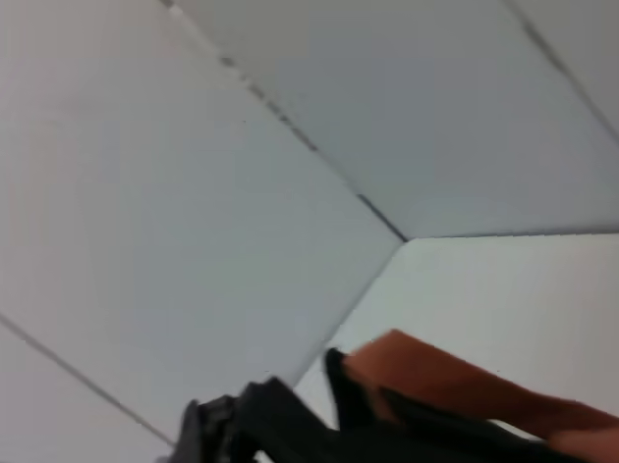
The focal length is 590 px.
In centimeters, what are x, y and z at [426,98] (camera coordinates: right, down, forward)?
(10.9, -12.4, 55.3)

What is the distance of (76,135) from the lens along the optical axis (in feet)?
2.26

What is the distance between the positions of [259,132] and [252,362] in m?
0.30

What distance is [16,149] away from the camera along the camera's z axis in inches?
26.14

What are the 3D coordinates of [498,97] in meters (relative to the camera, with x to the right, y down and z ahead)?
(0.156, -0.110, 0.491)

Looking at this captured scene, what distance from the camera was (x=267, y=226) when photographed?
77.8 centimetres

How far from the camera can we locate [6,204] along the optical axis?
2.166 ft

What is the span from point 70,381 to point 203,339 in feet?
0.51

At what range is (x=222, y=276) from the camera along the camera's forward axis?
75.4 centimetres

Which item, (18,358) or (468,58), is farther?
(18,358)

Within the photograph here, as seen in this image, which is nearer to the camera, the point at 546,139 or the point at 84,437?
the point at 546,139

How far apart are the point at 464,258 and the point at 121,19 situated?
491 millimetres

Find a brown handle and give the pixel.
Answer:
[456,388]

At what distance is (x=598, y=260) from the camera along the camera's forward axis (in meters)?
0.52

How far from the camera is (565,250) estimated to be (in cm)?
56.0

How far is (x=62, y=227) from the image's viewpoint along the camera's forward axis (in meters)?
0.68

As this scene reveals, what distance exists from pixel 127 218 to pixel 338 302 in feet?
0.98

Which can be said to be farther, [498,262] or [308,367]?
[308,367]
